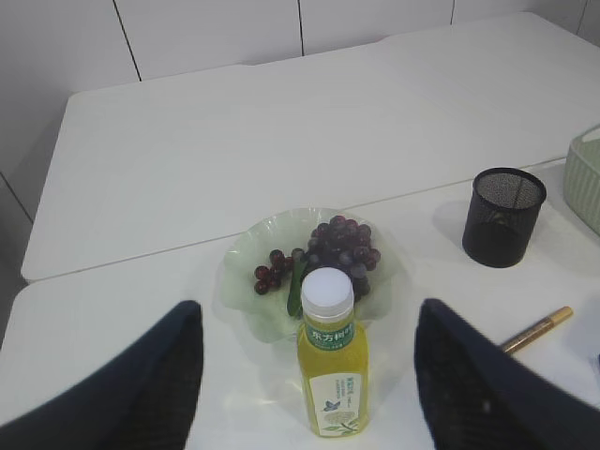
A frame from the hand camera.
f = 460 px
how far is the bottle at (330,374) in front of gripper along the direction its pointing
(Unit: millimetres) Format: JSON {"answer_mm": 206}
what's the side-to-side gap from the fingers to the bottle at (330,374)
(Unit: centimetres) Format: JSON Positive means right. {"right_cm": 2.1}
